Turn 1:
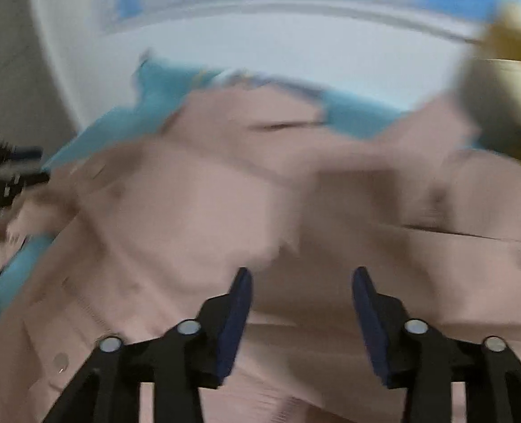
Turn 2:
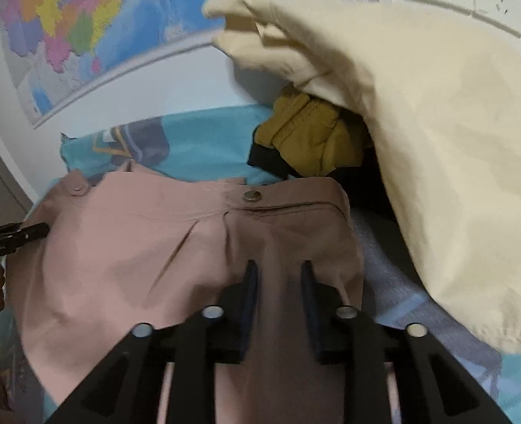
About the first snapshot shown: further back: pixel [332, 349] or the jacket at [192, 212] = jacket at [192, 212]
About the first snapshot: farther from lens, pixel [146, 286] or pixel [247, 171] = pixel [247, 171]
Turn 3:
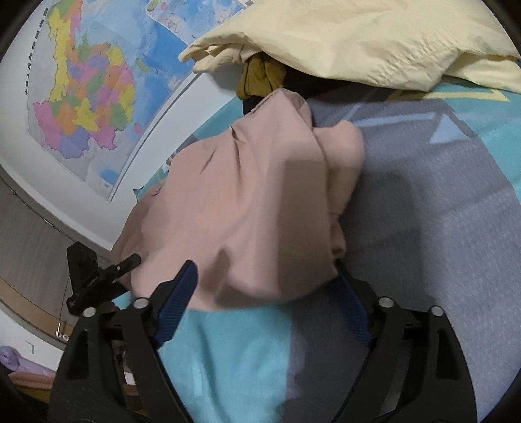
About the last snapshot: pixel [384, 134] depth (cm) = 15
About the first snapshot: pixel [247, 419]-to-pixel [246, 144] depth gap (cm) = 12
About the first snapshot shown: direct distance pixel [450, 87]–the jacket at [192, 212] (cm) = 26
